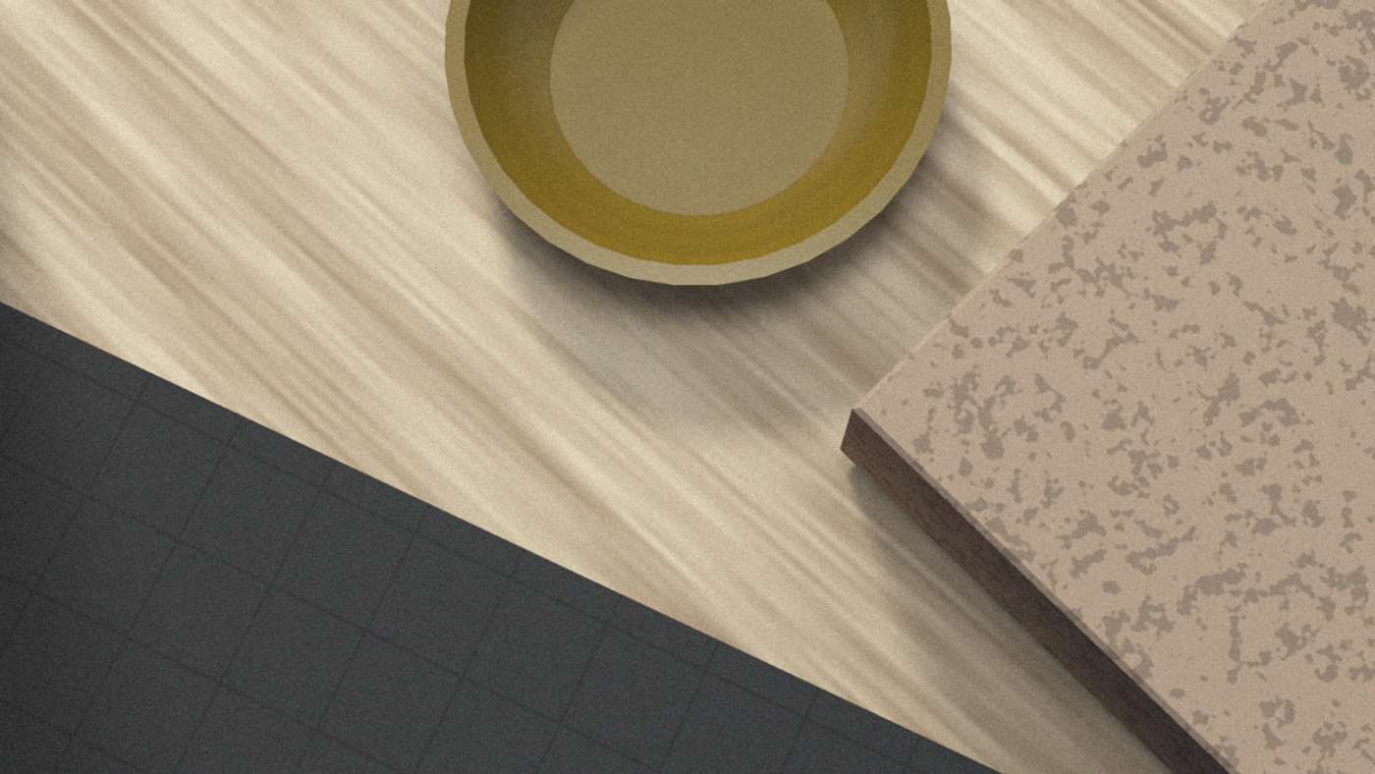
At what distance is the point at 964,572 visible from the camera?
0.879 ft

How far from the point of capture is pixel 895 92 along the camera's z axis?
0.274m

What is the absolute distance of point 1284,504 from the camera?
23.5cm

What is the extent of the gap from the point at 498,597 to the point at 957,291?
0.278 feet

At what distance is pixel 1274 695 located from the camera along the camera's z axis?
0.230 metres

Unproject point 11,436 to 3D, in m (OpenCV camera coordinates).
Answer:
(-0.104, 0.008, 0.275)

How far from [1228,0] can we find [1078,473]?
0.312ft

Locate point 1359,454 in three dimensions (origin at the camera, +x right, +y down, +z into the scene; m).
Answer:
(0.089, 0.009, 0.237)

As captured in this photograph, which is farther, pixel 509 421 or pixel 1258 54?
pixel 509 421

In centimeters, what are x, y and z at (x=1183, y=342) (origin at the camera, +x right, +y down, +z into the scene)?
(6.7, -0.6, 24.1)

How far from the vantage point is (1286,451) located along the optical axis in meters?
0.237

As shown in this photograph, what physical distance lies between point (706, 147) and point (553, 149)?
0.024 m

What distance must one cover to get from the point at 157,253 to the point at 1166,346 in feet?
0.508

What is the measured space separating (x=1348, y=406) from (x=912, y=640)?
7.1cm

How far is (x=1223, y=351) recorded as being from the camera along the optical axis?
0.240 meters

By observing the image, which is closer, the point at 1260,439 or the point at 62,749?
the point at 1260,439

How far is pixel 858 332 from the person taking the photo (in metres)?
0.276

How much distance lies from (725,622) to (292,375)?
7.7 centimetres

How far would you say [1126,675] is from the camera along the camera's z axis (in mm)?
233

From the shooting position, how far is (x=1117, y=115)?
0.928 ft

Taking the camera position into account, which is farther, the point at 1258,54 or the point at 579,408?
the point at 579,408
